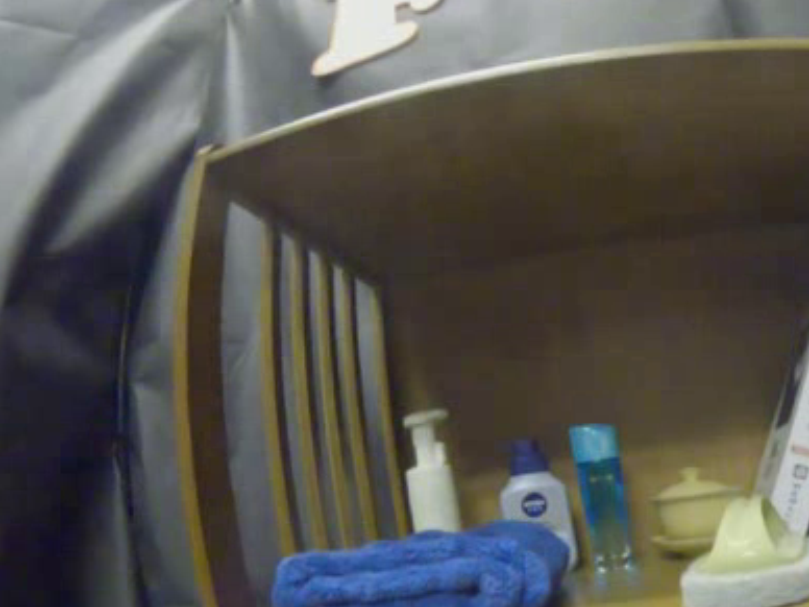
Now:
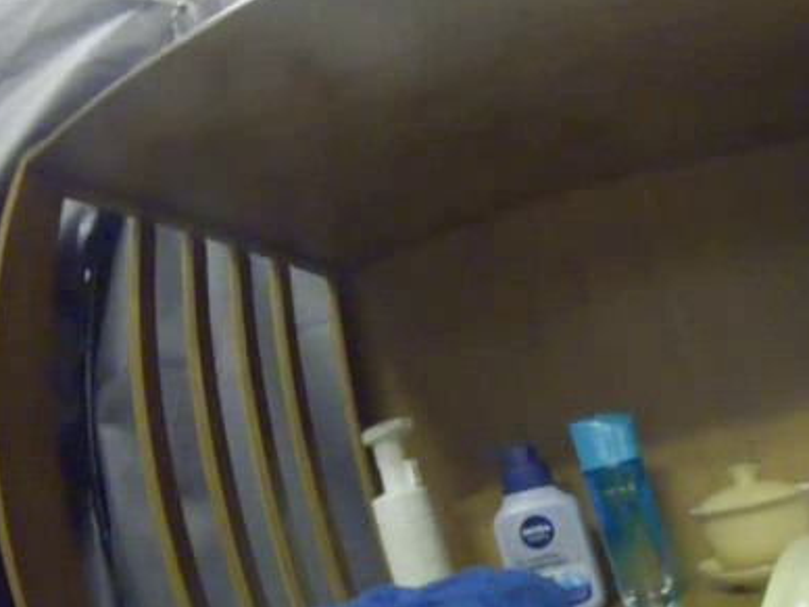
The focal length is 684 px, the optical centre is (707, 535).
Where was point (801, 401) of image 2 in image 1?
[735, 428]
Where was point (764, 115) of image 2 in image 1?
[736, 211]
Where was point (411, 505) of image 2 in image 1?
[437, 477]
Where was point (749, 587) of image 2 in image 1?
[687, 553]
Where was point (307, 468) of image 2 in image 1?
[359, 440]
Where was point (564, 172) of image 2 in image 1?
[579, 235]
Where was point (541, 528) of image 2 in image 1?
[537, 502]
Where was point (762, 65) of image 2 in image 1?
[743, 179]
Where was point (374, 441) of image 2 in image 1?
[413, 424]
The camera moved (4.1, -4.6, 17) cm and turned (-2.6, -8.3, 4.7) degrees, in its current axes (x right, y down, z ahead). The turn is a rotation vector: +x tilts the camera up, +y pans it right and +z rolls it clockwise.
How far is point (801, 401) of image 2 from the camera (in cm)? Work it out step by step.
In image 1: (735, 428)
Lens distortion: too large to triangulate
Depth: about 48.7 cm
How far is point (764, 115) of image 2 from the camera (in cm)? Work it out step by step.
In image 1: (736, 211)
Lens distortion: too large to triangulate
Depth: about 40.9 cm
